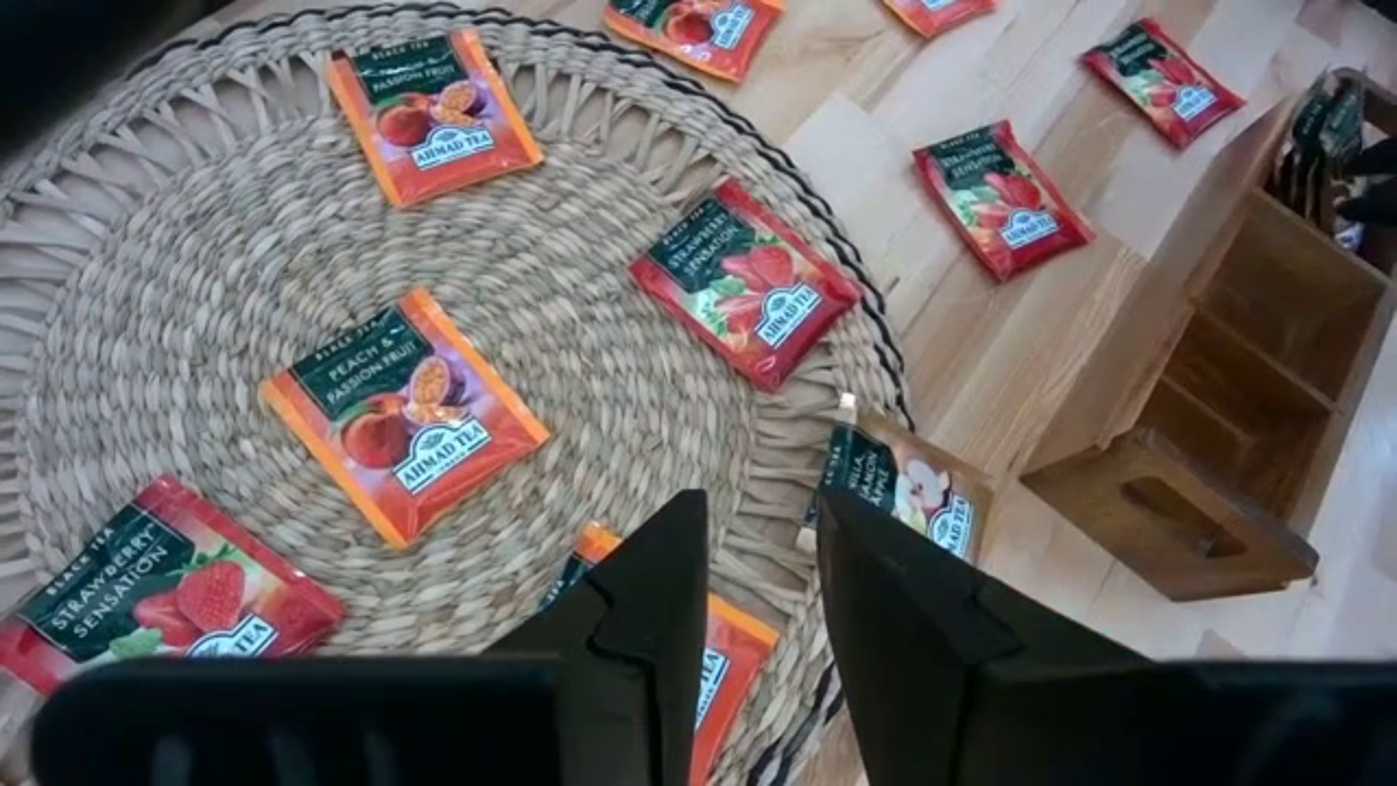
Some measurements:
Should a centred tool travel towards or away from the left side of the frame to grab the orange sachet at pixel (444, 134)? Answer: Towards.
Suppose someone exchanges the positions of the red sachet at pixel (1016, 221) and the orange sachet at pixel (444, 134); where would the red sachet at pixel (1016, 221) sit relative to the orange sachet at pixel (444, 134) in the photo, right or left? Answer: Left.
